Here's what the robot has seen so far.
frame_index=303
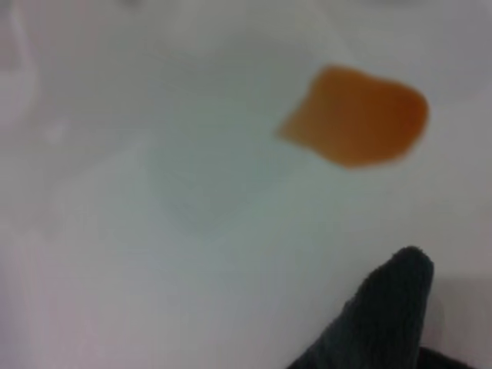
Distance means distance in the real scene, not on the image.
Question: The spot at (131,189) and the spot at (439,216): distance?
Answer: 6.3 inches.

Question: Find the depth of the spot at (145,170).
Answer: 9.4 inches.

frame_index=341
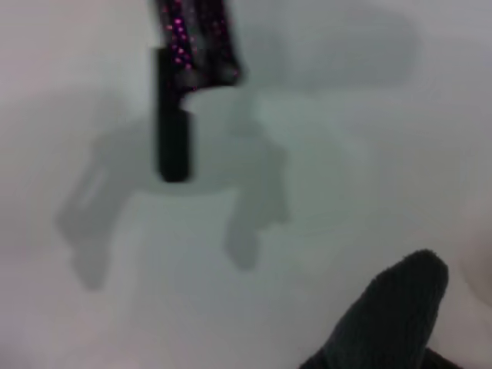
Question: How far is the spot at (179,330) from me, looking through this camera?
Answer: 8.5 inches.

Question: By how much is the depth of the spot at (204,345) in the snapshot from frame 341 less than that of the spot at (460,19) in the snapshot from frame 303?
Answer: 2.1 inches.

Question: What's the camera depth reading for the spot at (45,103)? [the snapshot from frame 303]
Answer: 9.6 inches.

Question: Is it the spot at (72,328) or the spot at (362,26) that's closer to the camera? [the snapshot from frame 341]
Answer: The spot at (72,328).

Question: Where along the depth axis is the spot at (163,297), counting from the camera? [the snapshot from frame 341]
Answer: 8.7 inches.

